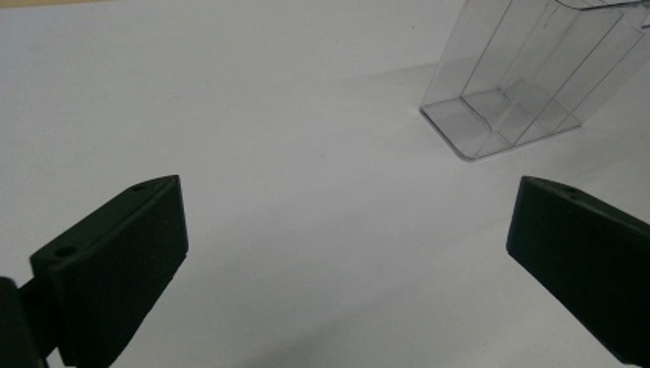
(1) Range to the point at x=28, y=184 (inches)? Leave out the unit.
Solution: 6.7
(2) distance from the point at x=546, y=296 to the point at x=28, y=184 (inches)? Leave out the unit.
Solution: 10.9
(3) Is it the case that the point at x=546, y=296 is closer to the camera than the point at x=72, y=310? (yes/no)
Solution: no
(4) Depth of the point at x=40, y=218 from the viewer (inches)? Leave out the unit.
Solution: 6.3
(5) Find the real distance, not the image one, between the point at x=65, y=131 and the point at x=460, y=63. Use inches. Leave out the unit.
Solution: 9.6
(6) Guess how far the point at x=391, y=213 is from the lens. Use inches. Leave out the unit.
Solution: 7.5
